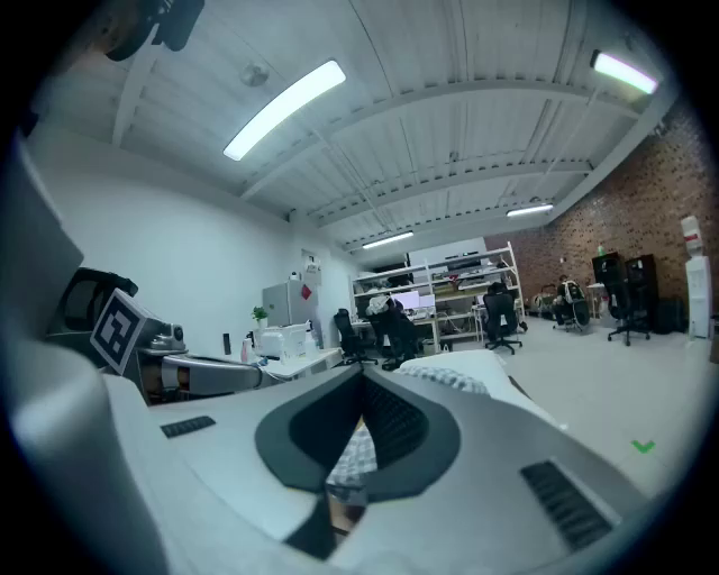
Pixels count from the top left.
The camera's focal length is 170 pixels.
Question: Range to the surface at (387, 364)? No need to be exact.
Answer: 2.6 metres

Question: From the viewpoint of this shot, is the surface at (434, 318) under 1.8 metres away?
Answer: no

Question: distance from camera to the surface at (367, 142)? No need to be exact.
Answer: 1.5 metres

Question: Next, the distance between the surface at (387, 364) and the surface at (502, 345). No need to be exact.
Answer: 2.1 metres

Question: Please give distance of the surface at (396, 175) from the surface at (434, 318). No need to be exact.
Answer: 2.3 metres

